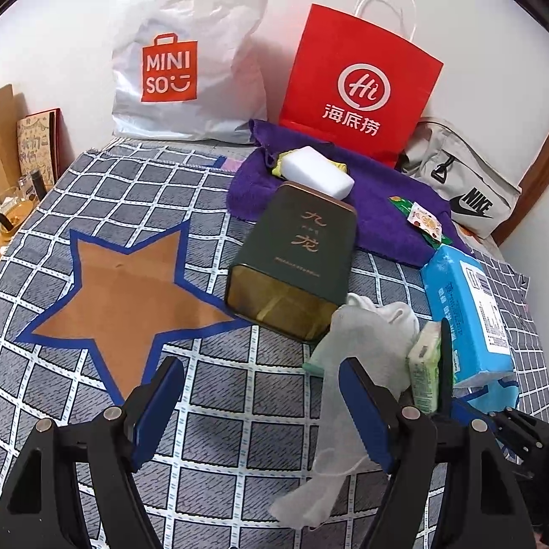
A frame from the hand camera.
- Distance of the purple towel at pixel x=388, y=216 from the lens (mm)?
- 342 mm.
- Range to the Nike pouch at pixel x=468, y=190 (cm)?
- 36.2 cm.
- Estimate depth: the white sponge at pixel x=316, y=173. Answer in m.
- 0.272 m.
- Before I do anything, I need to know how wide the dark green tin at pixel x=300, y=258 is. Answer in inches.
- 3.0 in.
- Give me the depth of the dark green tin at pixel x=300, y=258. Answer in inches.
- 6.7 in.
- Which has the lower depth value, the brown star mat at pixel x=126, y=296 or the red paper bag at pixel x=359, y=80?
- The brown star mat.
